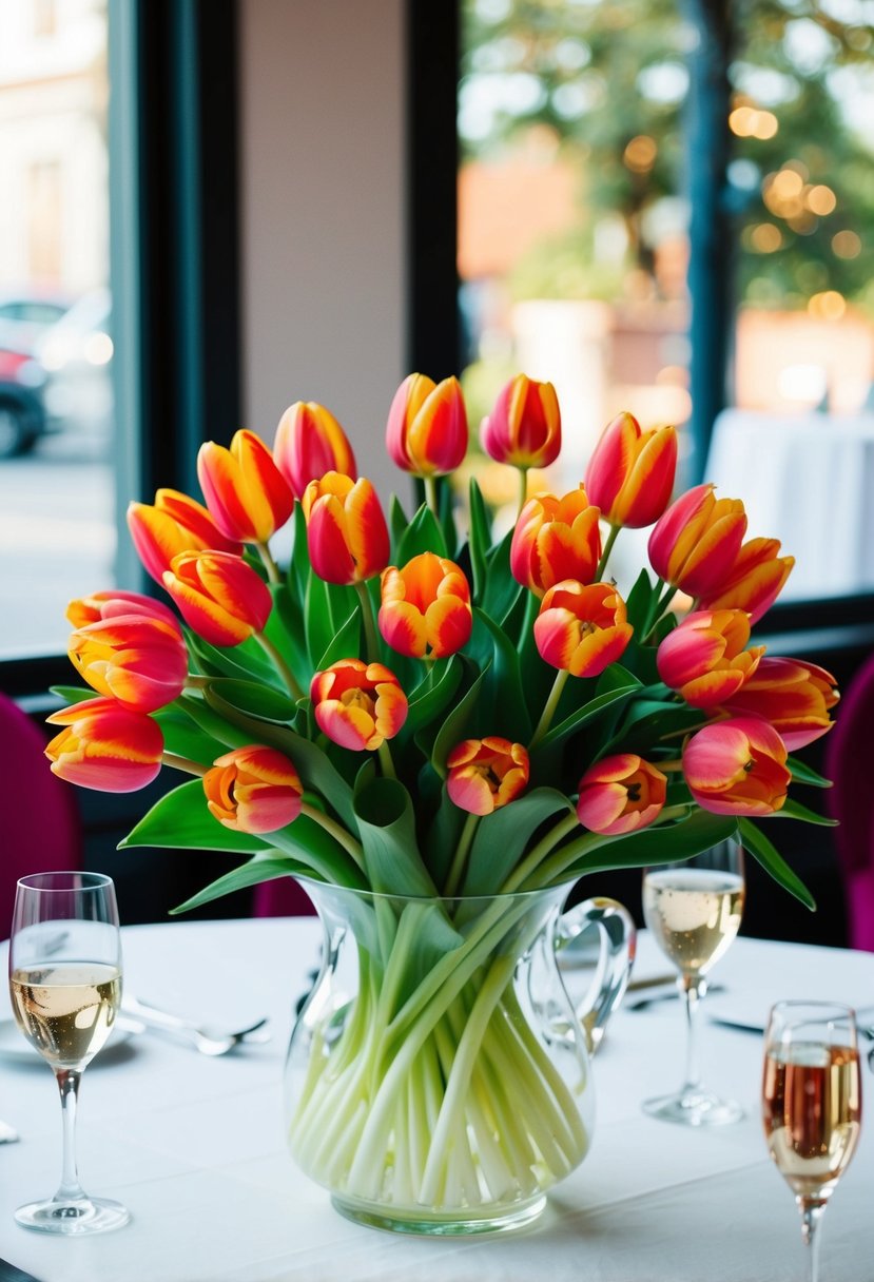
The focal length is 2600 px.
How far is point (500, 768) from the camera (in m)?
1.368
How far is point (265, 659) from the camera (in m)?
1.507
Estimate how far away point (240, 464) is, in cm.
143.1
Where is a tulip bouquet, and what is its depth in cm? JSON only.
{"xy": [439, 714], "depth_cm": 140.8}
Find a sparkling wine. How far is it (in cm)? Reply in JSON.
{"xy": [812, 1113], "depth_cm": 132.0}
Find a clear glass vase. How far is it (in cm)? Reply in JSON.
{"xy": [450, 1054], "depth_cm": 144.0}
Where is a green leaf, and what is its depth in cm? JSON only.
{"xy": [189, 826], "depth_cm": 146.1}
